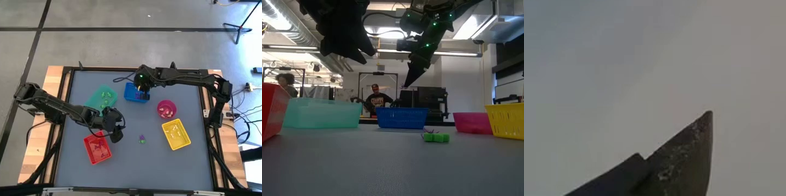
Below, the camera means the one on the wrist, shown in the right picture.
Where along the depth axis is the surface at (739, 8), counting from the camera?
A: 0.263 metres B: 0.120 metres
A: 0.263 metres
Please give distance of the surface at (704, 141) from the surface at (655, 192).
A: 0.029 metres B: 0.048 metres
A: 0.029 metres
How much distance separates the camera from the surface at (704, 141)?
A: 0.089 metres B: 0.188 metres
A: 0.089 metres
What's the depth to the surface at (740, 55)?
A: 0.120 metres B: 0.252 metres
B: 0.252 metres
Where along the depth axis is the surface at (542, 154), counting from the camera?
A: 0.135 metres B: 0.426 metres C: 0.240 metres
C: 0.240 metres
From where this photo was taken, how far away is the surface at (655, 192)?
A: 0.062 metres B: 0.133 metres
A: 0.062 metres
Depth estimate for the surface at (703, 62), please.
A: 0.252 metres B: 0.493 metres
A: 0.252 metres
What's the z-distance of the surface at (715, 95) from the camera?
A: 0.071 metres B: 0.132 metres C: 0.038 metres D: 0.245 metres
D: 0.245 metres
